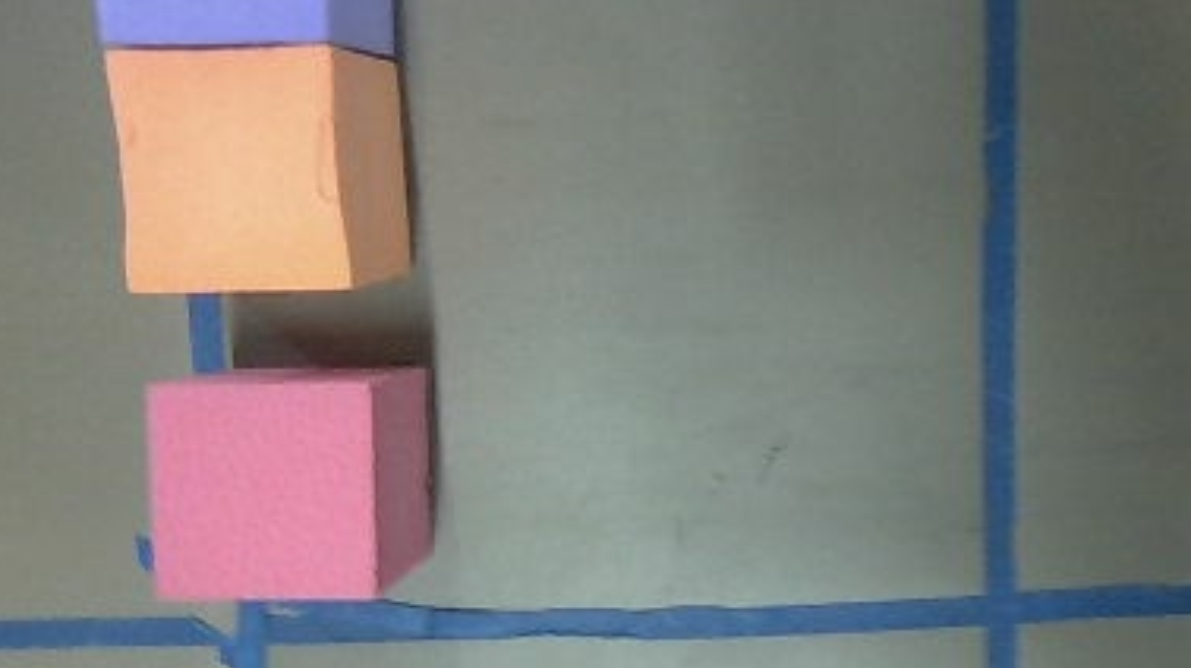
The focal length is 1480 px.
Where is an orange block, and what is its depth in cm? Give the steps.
Position in the image: (266, 184)
Edges: (125, 173), (402, 164)
Size in the image = √((402 − 125)² + (173 − 164)²) = 277 px
True size ≈ 7.3 cm
Depth = focal length × true size ÷ size in the image = 1480 × 7.3 ÷ 277 = 39.0 cm
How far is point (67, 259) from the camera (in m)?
0.438
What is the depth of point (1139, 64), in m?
0.428
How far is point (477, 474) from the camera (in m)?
0.450
